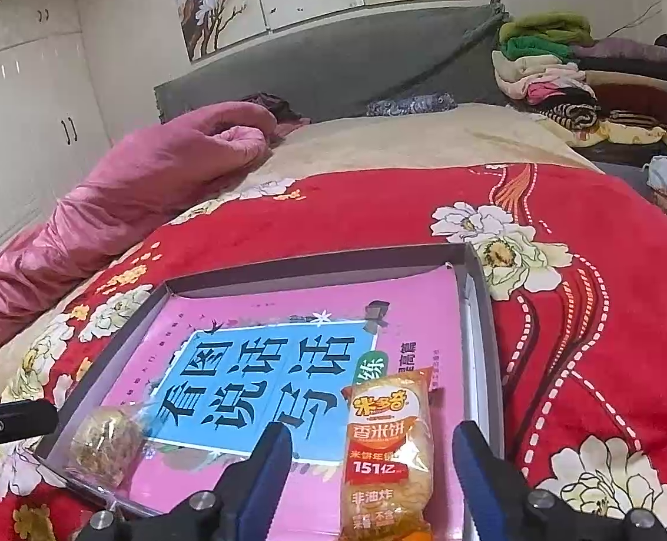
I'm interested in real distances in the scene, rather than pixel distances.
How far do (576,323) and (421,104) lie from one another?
1.589 meters

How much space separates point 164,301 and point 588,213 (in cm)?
45.5

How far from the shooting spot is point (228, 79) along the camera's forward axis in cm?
194.5

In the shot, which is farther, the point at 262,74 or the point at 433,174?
the point at 262,74

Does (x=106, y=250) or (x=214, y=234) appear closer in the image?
(x=214, y=234)

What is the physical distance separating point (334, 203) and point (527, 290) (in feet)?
1.035

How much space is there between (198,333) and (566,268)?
0.310 meters

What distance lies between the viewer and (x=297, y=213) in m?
0.500

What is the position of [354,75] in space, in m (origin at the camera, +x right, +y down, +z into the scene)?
(0.083, -1.073, 1.766)

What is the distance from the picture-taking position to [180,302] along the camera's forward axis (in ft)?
1.129

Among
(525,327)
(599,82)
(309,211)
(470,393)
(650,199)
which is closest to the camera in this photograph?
(470,393)

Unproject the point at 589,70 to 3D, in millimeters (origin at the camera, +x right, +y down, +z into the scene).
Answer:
(1032, -937, 1092)

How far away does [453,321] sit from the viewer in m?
0.221

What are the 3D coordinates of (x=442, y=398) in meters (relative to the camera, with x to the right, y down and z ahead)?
(0.057, 0.066, 0.174)

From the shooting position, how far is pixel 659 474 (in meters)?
0.102

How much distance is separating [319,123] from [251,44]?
86.7cm

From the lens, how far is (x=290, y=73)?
185.2 cm

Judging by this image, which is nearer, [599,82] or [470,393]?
[470,393]

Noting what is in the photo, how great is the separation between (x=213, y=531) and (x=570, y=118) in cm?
155.6

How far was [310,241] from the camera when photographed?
40.6 cm

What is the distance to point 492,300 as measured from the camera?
0.236m

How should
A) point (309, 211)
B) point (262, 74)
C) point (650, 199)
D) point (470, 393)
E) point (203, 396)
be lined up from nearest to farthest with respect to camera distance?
point (470, 393)
point (203, 396)
point (309, 211)
point (650, 199)
point (262, 74)

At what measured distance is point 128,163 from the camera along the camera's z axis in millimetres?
702
